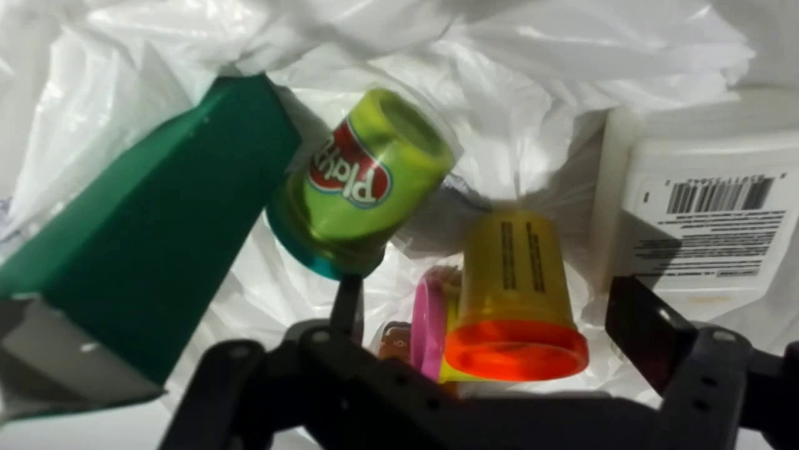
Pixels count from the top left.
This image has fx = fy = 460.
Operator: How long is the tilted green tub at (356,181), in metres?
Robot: 0.066 m
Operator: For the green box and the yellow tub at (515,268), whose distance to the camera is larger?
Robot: the yellow tub
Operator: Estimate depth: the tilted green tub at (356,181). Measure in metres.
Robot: 0.148 m
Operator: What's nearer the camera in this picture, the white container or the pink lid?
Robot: the white container
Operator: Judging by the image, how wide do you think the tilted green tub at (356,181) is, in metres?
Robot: 0.038 m
